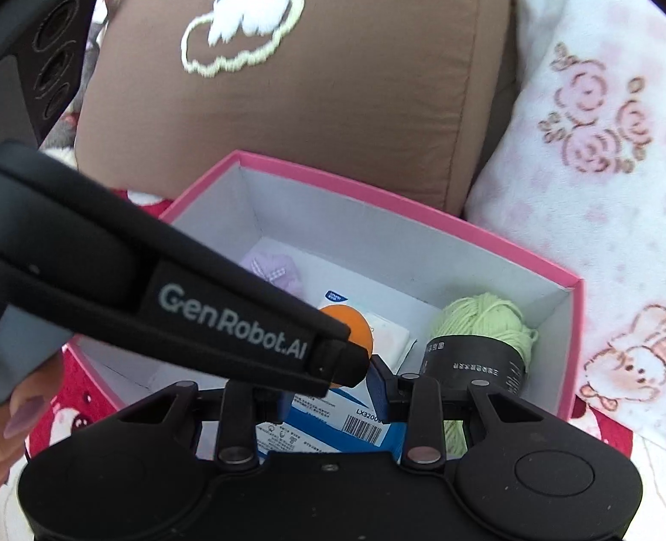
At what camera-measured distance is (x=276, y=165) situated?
9.31 inches

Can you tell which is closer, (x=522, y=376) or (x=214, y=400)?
(x=214, y=400)

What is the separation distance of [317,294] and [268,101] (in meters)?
0.166

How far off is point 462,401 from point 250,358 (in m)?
0.065

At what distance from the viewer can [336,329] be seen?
0.240ft

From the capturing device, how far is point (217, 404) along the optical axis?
82 mm

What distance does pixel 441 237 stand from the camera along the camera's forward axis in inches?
8.17

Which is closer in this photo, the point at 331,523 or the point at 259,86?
the point at 331,523

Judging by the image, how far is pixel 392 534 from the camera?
0.115ft

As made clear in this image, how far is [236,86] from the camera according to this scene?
217 mm

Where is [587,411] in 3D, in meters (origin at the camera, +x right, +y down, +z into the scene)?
(0.235, 0.124, 0.200)

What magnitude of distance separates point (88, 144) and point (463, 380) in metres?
0.575

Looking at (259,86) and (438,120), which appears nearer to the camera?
(438,120)

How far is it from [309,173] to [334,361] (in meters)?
0.179

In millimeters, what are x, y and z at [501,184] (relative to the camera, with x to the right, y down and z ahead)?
(119, -62, 198)

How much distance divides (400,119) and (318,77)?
0.203ft

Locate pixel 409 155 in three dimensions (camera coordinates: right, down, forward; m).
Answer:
(0.052, -0.078, 0.201)

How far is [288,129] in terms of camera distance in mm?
220

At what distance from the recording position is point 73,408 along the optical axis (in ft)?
0.719

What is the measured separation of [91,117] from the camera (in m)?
0.351

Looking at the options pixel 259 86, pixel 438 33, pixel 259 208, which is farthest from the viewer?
pixel 259 208

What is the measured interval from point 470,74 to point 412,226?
0.370 feet

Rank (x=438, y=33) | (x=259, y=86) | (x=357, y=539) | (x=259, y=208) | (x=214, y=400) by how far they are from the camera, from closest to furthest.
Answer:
(x=357, y=539) → (x=214, y=400) → (x=438, y=33) → (x=259, y=86) → (x=259, y=208)
